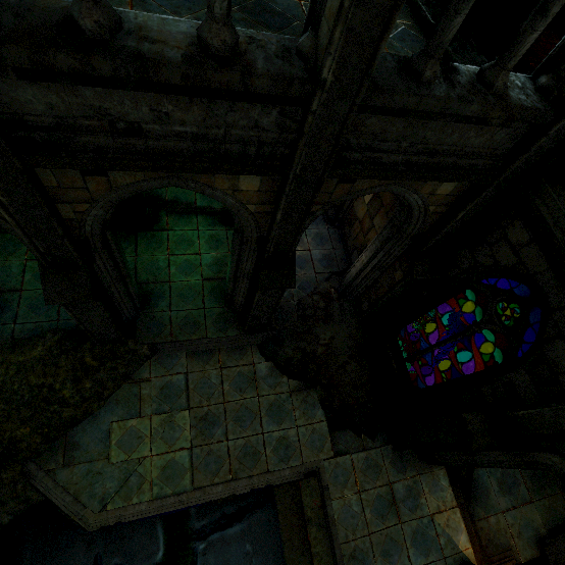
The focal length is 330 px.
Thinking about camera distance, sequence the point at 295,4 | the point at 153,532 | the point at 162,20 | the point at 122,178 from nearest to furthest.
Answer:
the point at 162,20
the point at 122,178
the point at 295,4
the point at 153,532

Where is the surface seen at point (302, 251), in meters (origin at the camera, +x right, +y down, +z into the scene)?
(0.60, -0.94, 9.79)

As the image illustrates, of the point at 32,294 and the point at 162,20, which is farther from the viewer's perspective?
the point at 32,294

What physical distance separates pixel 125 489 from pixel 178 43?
7.49 m

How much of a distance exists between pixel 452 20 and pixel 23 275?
9.26m

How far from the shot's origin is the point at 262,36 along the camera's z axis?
3.25 metres

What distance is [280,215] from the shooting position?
15.2ft

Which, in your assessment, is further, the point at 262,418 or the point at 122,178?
the point at 262,418

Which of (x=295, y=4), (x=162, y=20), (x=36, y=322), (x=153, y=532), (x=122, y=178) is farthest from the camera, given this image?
(x=36, y=322)

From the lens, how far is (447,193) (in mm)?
5343

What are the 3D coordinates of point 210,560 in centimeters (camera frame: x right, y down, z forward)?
(-143, 554, 651)

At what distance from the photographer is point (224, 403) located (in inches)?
300

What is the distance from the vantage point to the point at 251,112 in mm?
3425

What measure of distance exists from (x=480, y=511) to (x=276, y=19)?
1171cm

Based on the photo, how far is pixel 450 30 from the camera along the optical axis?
3.17 m

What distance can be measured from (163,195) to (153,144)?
6631mm

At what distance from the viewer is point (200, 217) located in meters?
9.57

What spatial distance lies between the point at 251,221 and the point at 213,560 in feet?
22.0

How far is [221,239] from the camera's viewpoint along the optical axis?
369 inches

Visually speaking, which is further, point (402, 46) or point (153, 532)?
point (153, 532)

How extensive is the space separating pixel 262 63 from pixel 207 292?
623cm

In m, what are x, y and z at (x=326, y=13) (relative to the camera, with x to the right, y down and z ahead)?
(0.38, -2.31, 2.81)

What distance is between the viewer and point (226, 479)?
6.92 m
